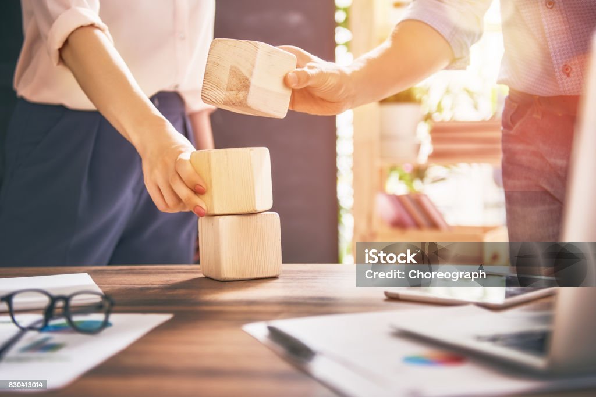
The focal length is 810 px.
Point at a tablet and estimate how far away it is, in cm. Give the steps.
Position in the image: (473, 294)
Edge pixels: (385, 294), (555, 291)
Span in pixels = sqrt((555 - 385)**2 + (294 - 291)**2) = 170 px
Actual span ~ 20.7 cm
Depth = focal length * actual span / span in pixels = 810 * 20.7 / 170 = 98.6 cm
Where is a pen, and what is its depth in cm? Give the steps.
Position in the image: (291, 344)
Edge pixels: (267, 328), (313, 357)
Span in pixels = sqrt((313 - 267)**2 + (357 - 328)**2) = 54 px
Actual span ~ 5.5 cm
Depth = focal length * actual span / span in pixels = 810 * 5.5 / 54 = 82.5 cm
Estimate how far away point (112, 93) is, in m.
1.21
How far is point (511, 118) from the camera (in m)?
1.34
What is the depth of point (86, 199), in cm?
143.6
